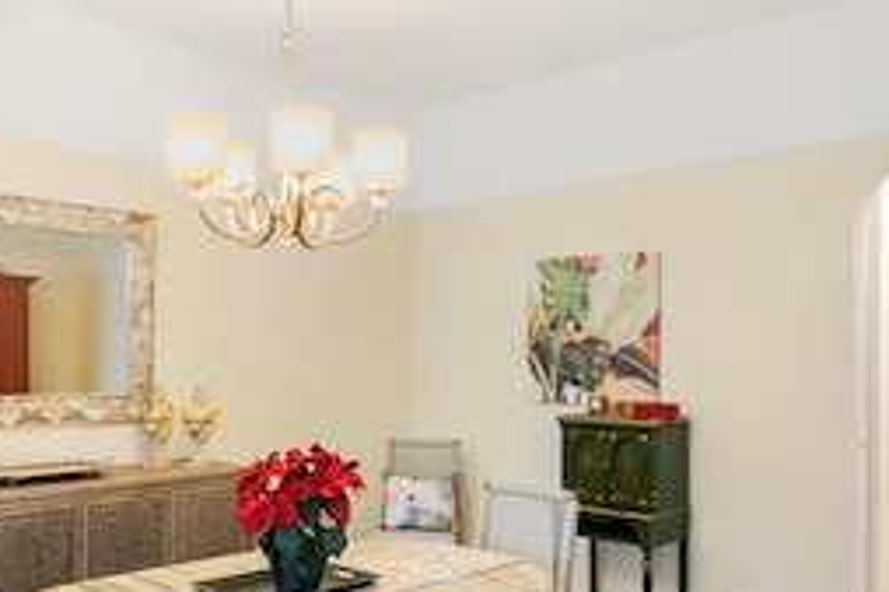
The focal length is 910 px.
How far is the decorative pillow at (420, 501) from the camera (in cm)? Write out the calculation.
Edge pixels: (382, 505), (457, 505)
Physical size ≈ 37.3 cm
Size in the image = 457 − 382 = 75 px
Distance = focal length × physical size / size in the image = 910 × 37.3 / 75 = 452.6 cm
